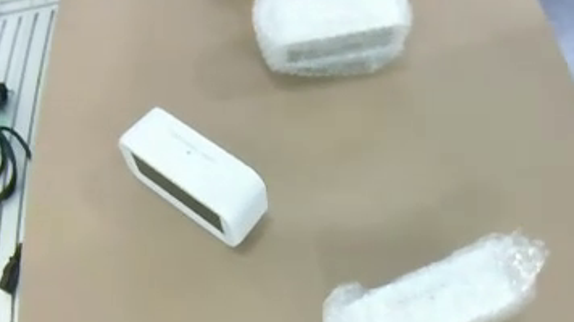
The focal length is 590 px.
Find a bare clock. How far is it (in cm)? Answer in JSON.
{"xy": [192, 173], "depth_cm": 47.8}
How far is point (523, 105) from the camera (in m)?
0.605
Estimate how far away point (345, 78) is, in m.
0.614
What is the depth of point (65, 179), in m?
0.553
